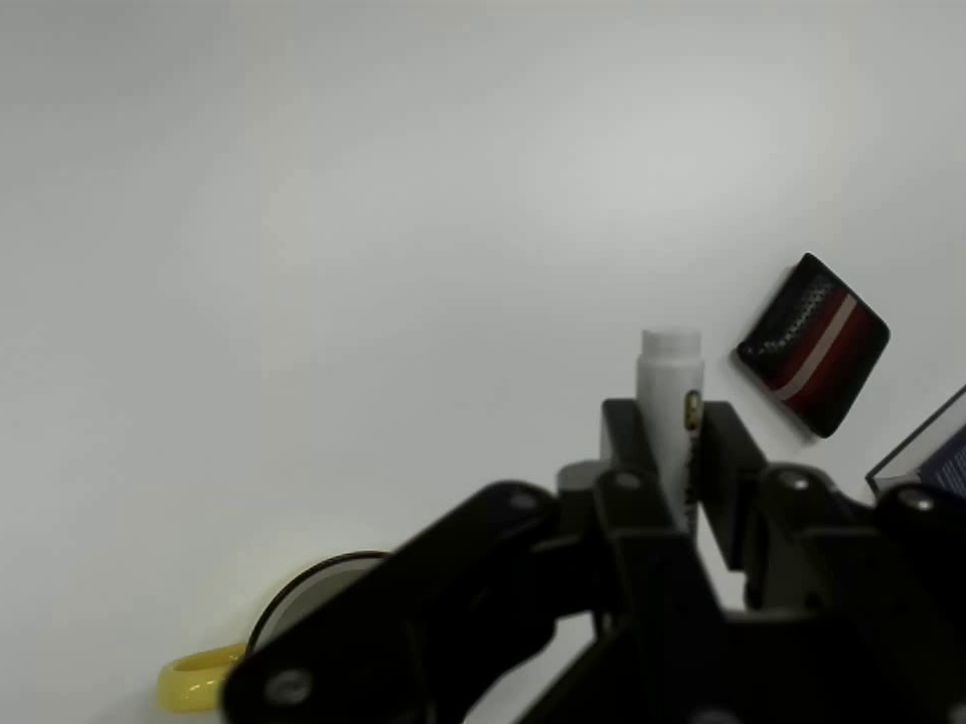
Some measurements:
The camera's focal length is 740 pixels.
Q1. If you had to point to where the wallet near (810,350) isn't, would you point left or right of centre?
A1. left

Q2. If a sensor reports each object's distance from the lens in meters, which reading would be lower, the yellow mug near (188,682) or the wallet near (810,350)?
A2. the yellow mug

Q3. Reading the picture as a north-up map, is the wallet near (810,350) further south than the yellow mug near (188,682)?
A3. no

Q4. If the image centre were the origin and the x-axis pointed left, would the yellow mug near (188,682)'s x value be positive or negative?
A4. positive

Q5. If a scanner moves across this frame left to right, which of the wallet near (810,350) or the yellow mug near (188,682) gets scanned earlier?
A5. the yellow mug

